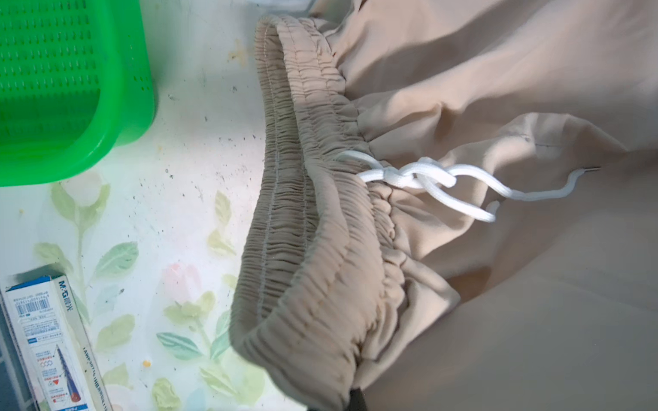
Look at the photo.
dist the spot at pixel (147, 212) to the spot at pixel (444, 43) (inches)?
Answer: 12.1 inches
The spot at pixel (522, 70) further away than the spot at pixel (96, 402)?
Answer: no
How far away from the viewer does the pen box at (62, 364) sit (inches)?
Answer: 11.2 inches
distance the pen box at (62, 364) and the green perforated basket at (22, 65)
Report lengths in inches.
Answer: 10.5 inches
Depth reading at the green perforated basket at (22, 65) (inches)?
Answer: 10.8 inches
